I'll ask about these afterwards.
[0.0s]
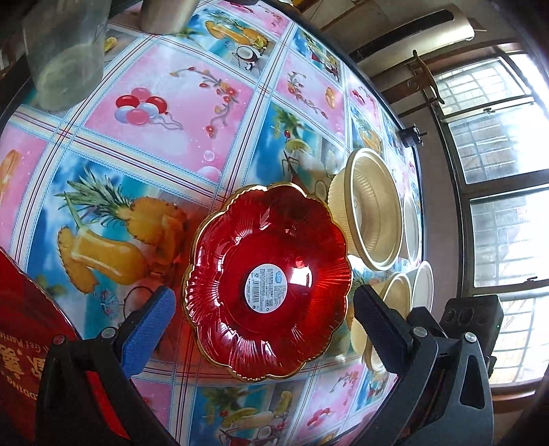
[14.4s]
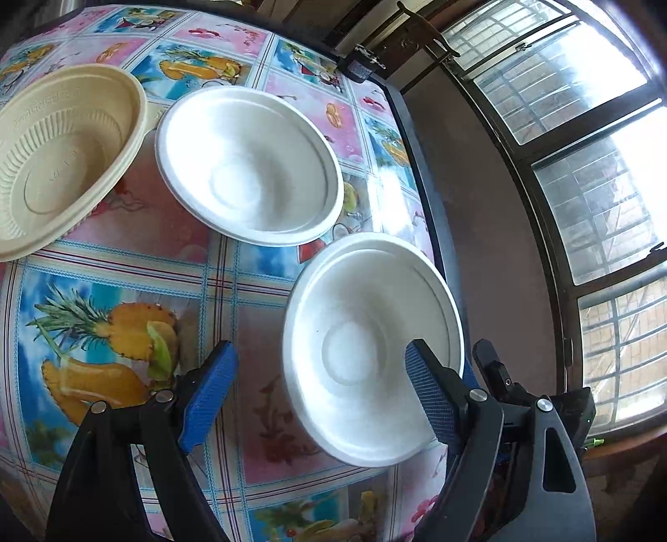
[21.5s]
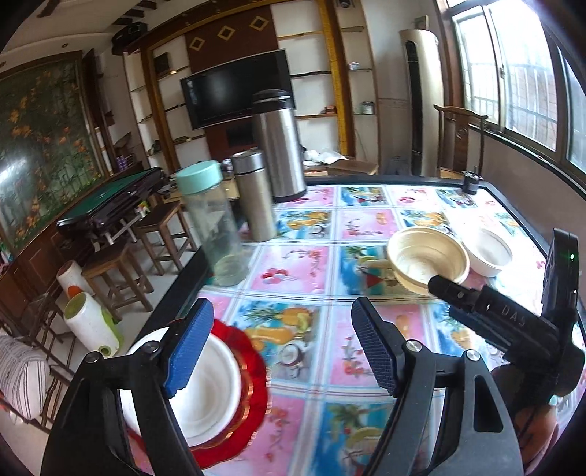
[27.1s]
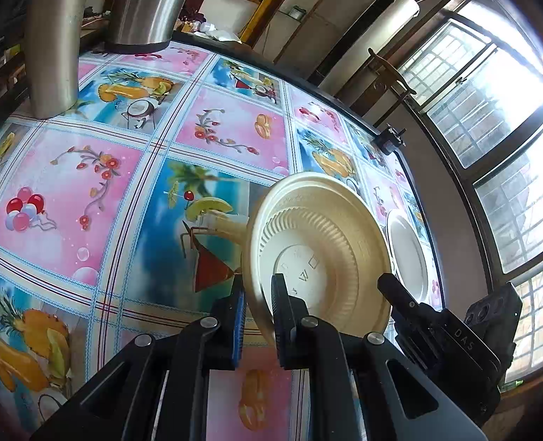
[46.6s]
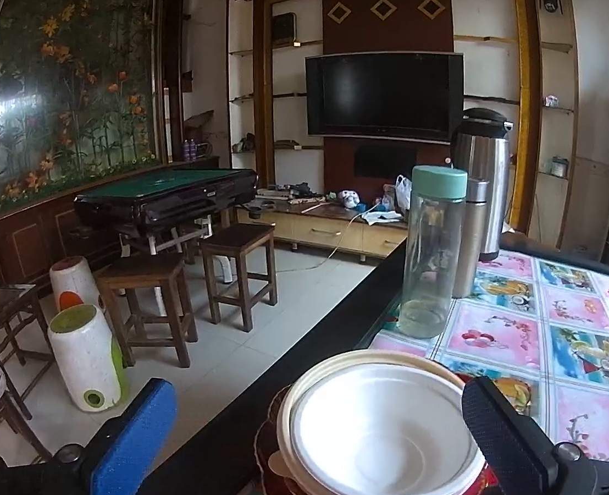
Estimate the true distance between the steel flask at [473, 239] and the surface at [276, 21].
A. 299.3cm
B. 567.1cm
A.
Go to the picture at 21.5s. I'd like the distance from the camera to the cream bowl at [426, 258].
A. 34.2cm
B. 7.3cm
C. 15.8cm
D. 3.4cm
A.
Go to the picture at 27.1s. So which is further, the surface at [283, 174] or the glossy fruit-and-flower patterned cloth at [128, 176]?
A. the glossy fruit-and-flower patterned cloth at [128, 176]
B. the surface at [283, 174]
B.
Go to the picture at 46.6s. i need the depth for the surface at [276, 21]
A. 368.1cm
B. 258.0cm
B.
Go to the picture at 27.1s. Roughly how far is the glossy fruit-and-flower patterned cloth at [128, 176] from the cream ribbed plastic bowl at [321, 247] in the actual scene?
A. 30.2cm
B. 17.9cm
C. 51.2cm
B.
